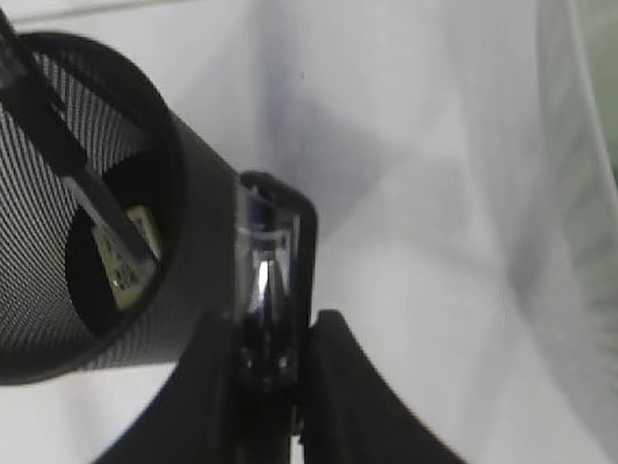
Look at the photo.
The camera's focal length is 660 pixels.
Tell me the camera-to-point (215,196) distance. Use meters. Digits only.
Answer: 0.175
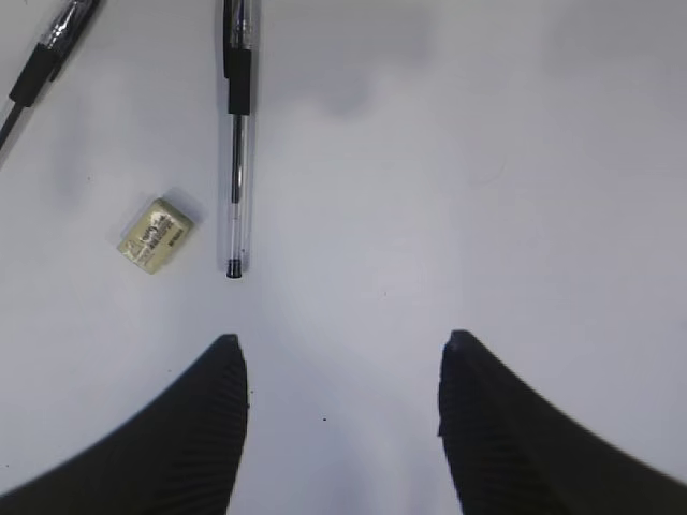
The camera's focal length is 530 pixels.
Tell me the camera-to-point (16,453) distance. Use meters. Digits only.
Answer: 0.303
